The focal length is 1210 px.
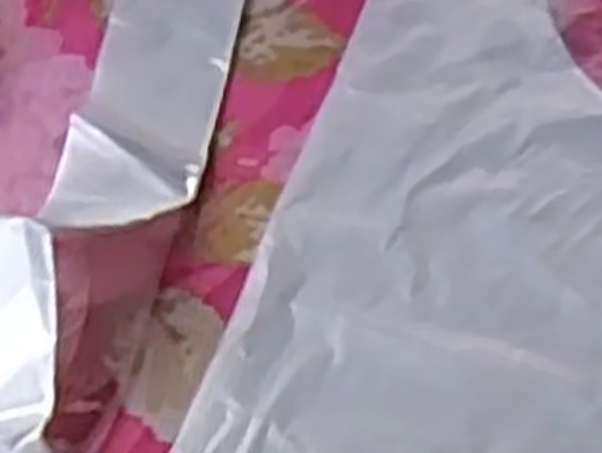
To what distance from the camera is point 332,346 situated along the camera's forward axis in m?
0.435

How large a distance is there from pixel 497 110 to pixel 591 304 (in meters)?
0.094

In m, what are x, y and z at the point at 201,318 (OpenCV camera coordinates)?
(-0.037, 0.034, 0.449)

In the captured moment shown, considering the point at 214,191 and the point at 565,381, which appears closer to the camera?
the point at 565,381

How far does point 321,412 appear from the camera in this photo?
423 mm

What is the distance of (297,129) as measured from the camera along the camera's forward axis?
1.618 ft

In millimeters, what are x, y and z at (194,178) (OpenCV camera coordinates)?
(-42, -19, 480)

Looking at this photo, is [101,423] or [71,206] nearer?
[101,423]

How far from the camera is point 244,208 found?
476 mm

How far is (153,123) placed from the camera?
49.2 centimetres

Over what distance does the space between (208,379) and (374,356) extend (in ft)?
0.198

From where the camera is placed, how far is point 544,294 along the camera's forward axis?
439 millimetres

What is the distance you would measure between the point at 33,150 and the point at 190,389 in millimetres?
129

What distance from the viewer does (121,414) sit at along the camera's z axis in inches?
17.03

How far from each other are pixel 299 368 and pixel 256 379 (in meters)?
0.016

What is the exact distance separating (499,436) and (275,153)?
0.149 meters

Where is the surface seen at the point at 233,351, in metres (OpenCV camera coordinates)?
(-0.024, 0.045, 0.438)

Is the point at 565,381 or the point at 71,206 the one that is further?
the point at 71,206

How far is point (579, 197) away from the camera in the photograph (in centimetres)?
45.8

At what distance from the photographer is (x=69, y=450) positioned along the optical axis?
1.390 feet

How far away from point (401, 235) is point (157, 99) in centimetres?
12.1
